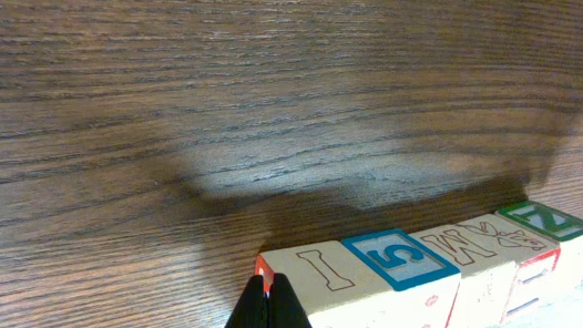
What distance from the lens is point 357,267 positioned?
0.370ft

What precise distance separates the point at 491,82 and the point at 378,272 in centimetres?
8.7

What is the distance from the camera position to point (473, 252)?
0.444ft

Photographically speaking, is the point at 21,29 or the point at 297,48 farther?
the point at 297,48

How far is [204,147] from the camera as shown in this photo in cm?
9.4

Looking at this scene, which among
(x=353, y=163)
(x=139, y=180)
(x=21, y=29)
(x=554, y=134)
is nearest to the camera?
(x=21, y=29)

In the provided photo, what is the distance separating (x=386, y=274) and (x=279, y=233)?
35 mm

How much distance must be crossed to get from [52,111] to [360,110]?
84 mm

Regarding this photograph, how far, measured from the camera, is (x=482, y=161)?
0.16 metres

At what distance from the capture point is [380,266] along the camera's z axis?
115 millimetres

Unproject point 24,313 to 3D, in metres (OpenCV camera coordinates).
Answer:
(-0.066, 0.037, 0.085)

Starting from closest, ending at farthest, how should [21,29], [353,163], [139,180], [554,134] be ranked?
1. [21,29]
2. [139,180]
3. [353,163]
4. [554,134]

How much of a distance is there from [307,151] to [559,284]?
0.13 metres

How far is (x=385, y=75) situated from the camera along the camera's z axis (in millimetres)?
115

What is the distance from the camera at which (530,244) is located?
0.14 m

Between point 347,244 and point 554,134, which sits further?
point 554,134

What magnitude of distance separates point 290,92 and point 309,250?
52mm

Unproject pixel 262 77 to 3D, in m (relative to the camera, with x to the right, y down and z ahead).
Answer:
(-0.008, -0.023, 0.095)

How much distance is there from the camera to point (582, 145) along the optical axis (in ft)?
0.64

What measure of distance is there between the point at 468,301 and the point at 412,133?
6.1 cm

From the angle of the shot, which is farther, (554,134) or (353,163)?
(554,134)

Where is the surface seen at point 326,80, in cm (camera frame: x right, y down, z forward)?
(1.0, -2.4, 10.5)

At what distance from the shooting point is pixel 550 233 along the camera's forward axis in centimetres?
15.3
